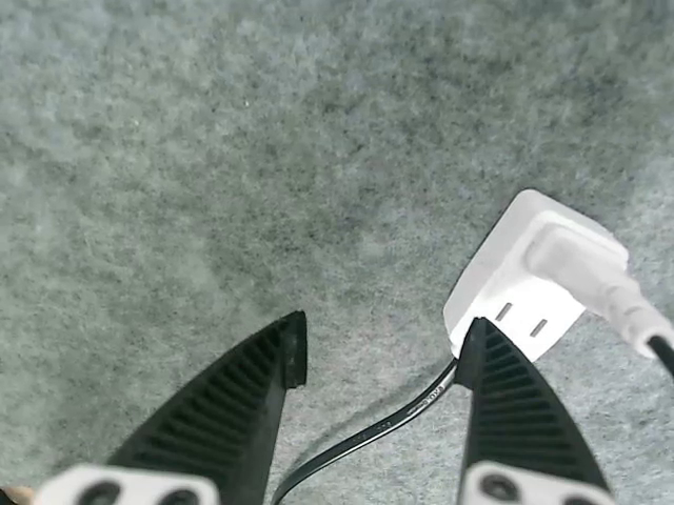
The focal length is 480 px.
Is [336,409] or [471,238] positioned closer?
[471,238]

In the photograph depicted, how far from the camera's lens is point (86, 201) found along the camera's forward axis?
0.15m

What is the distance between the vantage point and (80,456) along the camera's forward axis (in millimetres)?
209

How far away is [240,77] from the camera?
13.1cm

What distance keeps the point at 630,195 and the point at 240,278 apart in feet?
0.40

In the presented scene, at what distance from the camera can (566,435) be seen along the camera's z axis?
0.09m

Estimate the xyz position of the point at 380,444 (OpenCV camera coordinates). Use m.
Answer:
(0.020, 0.080, 0.193)

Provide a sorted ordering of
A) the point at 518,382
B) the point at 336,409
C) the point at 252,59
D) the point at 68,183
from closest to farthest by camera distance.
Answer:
the point at 518,382 < the point at 252,59 < the point at 68,183 < the point at 336,409

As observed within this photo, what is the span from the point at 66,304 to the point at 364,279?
4.20 inches

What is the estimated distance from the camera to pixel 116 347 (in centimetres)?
17.9

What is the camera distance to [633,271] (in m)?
0.15

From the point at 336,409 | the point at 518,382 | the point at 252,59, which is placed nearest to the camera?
the point at 518,382

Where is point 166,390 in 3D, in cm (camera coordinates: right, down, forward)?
(-6.4, 5.6, 18.7)

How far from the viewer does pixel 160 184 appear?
14.7cm

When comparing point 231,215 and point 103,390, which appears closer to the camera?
point 231,215

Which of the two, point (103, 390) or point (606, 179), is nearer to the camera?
point (606, 179)

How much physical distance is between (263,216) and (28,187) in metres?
0.07

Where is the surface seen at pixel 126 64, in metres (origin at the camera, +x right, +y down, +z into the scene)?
(-0.056, -0.050, 0.131)

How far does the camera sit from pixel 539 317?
136 millimetres

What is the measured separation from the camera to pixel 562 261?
4.62 inches

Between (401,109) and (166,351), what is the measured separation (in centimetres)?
12.1

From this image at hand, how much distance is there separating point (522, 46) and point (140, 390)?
177 mm

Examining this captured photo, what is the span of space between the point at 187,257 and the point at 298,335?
2.28 inches
